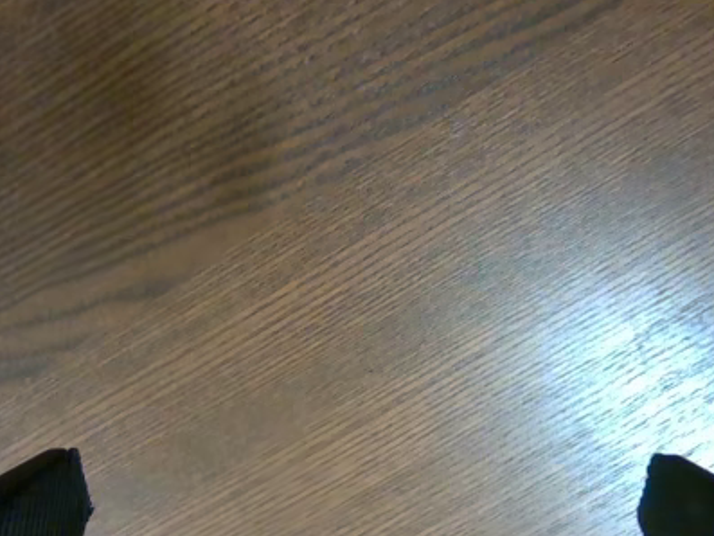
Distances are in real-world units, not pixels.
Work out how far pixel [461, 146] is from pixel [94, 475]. 16.7 cm.
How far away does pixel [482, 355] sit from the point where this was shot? 19.9 cm.
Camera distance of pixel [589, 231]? 19.2 cm.
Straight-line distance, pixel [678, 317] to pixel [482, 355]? 6.9 cm.
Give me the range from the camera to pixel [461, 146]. 18.5 cm.
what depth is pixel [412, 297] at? 19.4 cm.
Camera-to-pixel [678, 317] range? 20.0 cm.
